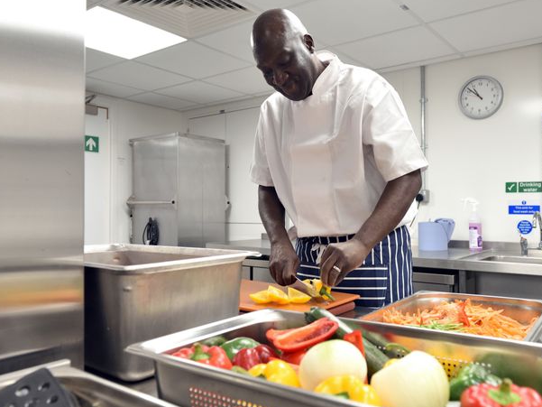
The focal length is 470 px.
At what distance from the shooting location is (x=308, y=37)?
57.2 inches

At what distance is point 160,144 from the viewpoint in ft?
17.6

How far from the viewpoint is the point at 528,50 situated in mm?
3566

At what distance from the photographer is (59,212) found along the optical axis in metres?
0.81

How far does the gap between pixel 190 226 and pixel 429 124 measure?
276 cm

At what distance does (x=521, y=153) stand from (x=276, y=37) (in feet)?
9.92

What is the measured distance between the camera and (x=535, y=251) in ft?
11.3

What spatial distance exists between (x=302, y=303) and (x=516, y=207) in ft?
9.37

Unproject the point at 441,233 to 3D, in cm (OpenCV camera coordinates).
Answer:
(131, 23, 357)

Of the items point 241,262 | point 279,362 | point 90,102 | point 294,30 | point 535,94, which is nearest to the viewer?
point 279,362

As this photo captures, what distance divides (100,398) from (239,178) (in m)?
5.02

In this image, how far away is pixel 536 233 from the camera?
353 cm

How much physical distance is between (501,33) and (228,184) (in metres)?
3.40

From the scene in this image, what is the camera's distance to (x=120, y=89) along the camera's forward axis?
5.03 meters

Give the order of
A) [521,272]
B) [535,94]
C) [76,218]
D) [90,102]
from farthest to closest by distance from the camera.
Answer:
[90,102]
[535,94]
[521,272]
[76,218]

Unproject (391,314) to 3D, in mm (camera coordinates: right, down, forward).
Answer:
(311, 285, 1197)

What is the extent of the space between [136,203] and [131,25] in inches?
101

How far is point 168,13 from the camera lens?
10.2ft

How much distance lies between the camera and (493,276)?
2993mm

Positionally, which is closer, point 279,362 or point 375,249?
point 279,362

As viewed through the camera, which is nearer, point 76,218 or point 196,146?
point 76,218

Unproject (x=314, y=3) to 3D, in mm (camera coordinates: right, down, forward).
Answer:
(266, -1227, 2868)

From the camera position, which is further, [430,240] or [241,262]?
[430,240]
